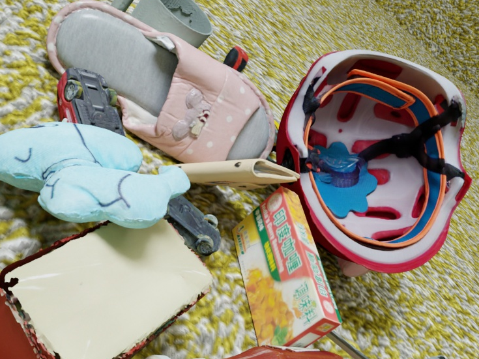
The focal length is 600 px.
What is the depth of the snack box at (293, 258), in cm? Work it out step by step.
Endpoints: (257, 206), (304, 347)
Physical size ≈ 14.1 cm
Size in the image = √((304 - 257)² + (347 - 206)²) = 149 px
Depth = focal length · physical size / size in the image = 600 · 14.1 / 149 = 56.8 cm
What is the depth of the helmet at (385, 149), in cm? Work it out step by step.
Endpoints: (357, 49), (357, 275)
Physical size ≈ 25.6 cm
Size in the image = 275 - 49 = 226 px
Depth = focal length · physical size / size in the image = 600 · 25.6 / 226 = 68.0 cm
